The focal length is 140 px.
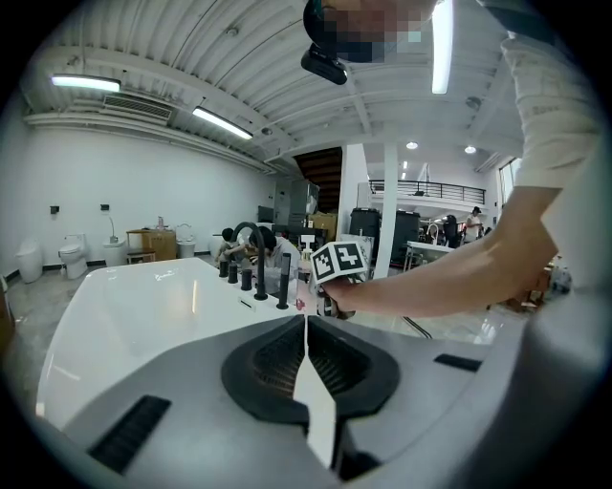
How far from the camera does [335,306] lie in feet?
0.869

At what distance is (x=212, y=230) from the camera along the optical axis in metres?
3.356

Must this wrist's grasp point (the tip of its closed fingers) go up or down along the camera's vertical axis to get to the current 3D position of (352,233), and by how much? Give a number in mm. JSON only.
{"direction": "up", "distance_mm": 283}

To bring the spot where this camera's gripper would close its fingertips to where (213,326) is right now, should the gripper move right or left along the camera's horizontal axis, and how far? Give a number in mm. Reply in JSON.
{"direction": "left", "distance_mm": 291}

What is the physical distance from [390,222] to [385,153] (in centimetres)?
123.1

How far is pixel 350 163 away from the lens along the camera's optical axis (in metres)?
2.880

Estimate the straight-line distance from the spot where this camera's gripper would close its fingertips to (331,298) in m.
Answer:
0.173

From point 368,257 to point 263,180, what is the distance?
412.6 centimetres

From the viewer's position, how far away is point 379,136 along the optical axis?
209.7cm

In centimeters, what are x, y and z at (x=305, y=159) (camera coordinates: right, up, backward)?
(0.8, 232.6, -360.4)

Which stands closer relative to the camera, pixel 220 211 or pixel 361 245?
pixel 361 245

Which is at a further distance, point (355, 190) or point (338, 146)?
point (355, 190)

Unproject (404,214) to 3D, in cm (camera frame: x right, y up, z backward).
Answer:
(175.1, 54.5, -224.6)

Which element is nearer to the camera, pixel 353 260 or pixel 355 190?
pixel 353 260

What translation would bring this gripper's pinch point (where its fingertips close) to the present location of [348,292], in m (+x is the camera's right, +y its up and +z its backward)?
(0.070, -0.033, -0.137)

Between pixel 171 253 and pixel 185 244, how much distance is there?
42.1cm

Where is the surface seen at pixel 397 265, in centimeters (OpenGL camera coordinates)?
(162.7, -37.2, -229.2)

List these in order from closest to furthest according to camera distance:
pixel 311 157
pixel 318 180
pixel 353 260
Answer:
pixel 353 260 → pixel 311 157 → pixel 318 180

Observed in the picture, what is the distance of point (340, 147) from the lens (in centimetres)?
289.9

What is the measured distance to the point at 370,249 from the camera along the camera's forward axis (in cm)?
200.7

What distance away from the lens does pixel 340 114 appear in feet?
6.510

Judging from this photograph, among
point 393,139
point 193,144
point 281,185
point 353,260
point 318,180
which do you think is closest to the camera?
point 353,260

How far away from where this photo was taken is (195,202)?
9.425 ft

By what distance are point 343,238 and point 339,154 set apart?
227.2 centimetres

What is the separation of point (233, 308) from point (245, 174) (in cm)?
440.9

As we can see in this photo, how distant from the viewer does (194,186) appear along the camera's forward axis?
2772 mm

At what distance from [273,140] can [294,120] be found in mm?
928
